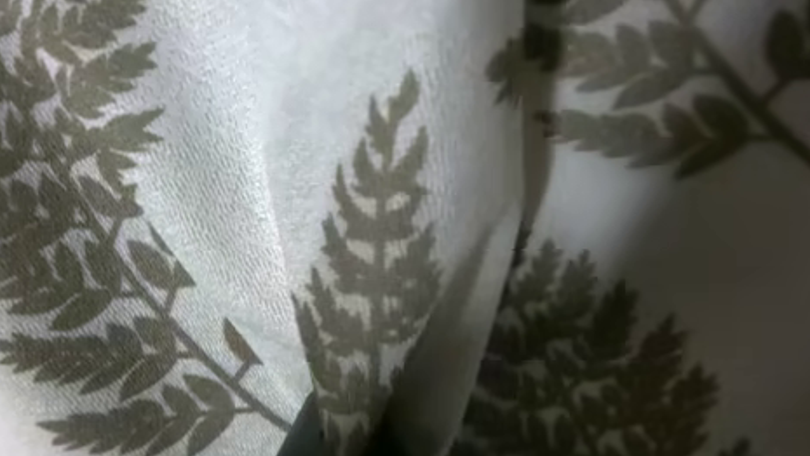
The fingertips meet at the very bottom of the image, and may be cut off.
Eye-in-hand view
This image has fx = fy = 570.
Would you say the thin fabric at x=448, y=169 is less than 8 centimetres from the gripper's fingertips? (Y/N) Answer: Y.
